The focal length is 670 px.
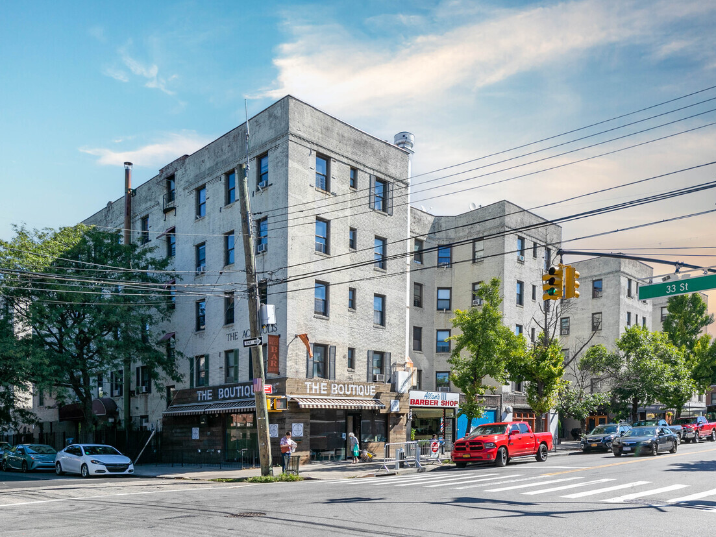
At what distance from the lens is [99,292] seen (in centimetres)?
3467

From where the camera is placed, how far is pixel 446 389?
4178 centimetres

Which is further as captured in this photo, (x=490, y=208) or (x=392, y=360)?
(x=490, y=208)

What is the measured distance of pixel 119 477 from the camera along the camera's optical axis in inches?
1059

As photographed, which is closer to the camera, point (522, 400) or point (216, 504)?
point (216, 504)

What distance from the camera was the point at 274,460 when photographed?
30.6 m

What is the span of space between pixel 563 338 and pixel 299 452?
34.5 meters

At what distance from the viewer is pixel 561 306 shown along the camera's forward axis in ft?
142

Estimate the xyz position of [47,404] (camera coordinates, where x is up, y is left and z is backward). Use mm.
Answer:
(-10501, 24068, -51955)

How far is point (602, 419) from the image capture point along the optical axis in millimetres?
57185

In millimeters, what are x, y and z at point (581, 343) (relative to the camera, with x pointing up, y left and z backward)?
(-6482, -19236, -57238)

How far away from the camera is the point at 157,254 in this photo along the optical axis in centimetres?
4253

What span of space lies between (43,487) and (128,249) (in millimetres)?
17677

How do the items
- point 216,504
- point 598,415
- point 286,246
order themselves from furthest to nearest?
1. point 598,415
2. point 286,246
3. point 216,504

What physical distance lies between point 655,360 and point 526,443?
73.4 feet

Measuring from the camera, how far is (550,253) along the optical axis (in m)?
47.7

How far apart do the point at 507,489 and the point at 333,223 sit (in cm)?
1961

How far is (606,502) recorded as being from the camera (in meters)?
15.1

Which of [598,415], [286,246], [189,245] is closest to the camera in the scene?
[286,246]

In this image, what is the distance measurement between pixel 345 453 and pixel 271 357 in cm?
685

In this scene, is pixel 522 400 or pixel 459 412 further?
pixel 522 400

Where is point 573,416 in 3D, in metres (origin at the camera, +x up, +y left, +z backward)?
(-9.49, -13.82, -42.62)

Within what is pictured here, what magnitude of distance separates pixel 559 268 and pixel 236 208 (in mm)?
20769
